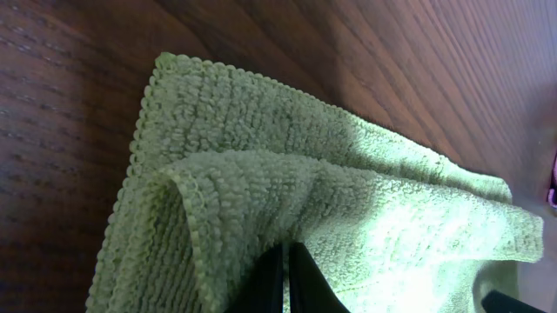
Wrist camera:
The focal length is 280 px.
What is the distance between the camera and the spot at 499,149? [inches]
It's 9.6 in away.

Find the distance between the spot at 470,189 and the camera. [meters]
I'd estimate 0.190 m.

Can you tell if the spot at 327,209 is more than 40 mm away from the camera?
yes

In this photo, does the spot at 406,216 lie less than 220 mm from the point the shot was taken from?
yes

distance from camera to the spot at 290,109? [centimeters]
It's roughly 8.6 cm from the lens.

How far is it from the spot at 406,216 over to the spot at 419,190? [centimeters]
I get 1.3 cm.

